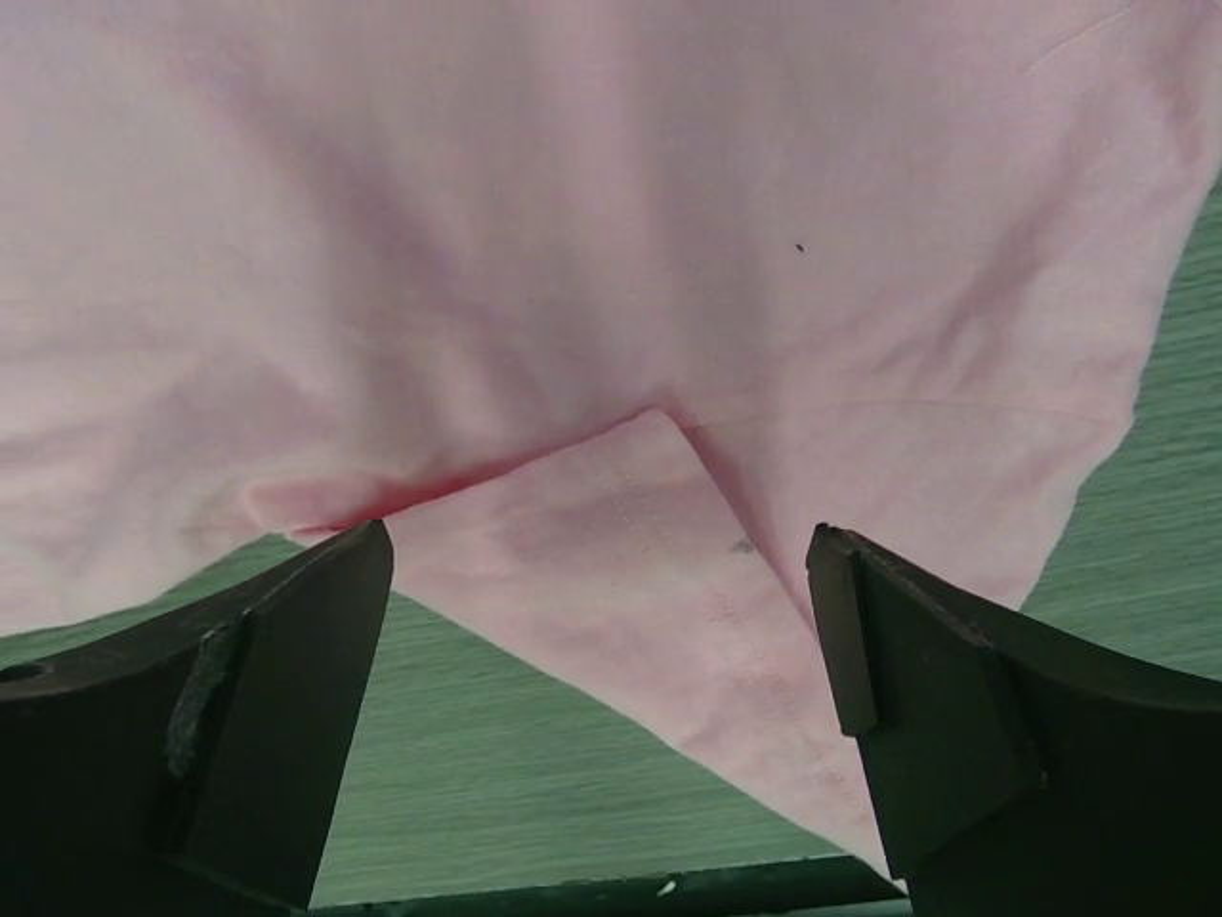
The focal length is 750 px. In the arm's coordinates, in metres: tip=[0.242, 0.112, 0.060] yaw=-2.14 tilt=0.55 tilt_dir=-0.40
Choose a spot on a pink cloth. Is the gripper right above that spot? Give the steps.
Pink cloth: at (604, 295)
Where the gripper would land: (623, 462)
Error right in the image ≈ -0.005 m
Error up in the image ≈ 0.043 m
Image right, in the arm's axes = (cos(yaw), sin(yaw)) = (cos(-2.14), sin(-2.14)) = (-0.539, -0.842)
Image up, in the arm's axes = (-sin(yaw), cos(yaw)) = (0.842, -0.539)
Move = error right · image right + error up · image up = -0.005 · (-0.539, -0.842) + 0.043 · (0.842, -0.539) = (0.039, -0.019) m
Goal = tip + move = (0.242, 0.112) + (0.039, -0.019) = (0.281, 0.093) m
Distance to move = √(0.039² + (-0.019)²) = 0.043 m
Lined up (within 0.02 m)? 0.043 ≥ 0.02, so no
